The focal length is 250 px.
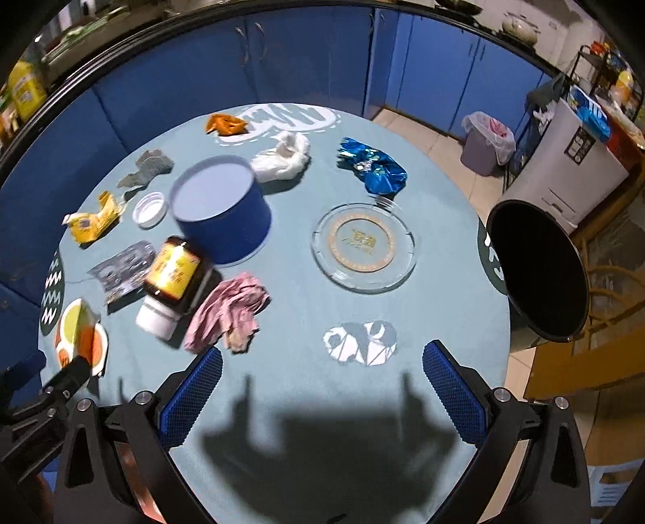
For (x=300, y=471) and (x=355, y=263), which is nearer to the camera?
(x=300, y=471)

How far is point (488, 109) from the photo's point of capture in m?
0.928

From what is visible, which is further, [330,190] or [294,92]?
[294,92]

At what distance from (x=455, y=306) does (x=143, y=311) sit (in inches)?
9.31

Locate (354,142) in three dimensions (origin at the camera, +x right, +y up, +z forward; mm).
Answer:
(35, 142, 239)

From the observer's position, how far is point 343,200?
223 mm

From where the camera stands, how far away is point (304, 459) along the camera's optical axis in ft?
0.428

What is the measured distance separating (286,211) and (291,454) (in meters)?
0.195

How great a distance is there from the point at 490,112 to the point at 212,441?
166.8cm

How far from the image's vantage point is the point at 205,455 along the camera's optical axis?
126 mm

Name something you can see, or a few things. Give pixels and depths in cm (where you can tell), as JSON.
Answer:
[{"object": "black bin", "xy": [538, 266]}, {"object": "crumpled pink wrapper", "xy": [230, 312], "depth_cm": 15.4}, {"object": "blue round tin", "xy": [222, 210], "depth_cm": 15.3}, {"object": "blue foil wrapper", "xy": [373, 165], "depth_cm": 22.0}, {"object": "glass ashtray", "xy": [363, 246]}, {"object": "lined purple bin", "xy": [486, 145], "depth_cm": 94.6}]

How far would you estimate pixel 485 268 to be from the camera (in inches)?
7.75

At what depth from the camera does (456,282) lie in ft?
0.620

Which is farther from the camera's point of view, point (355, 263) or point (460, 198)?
point (460, 198)

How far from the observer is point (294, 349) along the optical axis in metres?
0.164

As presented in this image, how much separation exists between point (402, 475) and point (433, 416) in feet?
0.160

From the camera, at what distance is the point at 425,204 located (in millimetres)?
225

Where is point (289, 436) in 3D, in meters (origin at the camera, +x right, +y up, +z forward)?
(-0.022, -0.108, 0.138)
